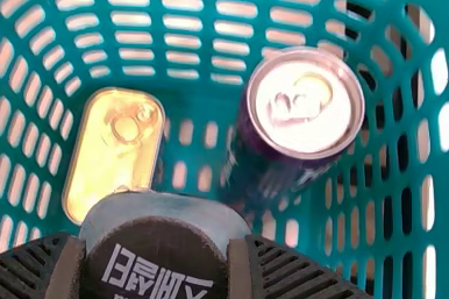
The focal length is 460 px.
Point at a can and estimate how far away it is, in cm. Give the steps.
Location: (300, 114)
Edge pixels: (237, 116), (345, 150)
Size in pixels = √((345 - 237)² + (150 - 116)²) = 113 px
Real size ≈ 5.2 cm
Depth = focal length · real size / size in pixels = 460 · 5.2 / 113 = 21.2 cm
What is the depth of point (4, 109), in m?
0.267
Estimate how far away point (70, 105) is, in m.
0.346
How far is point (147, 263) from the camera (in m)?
0.113
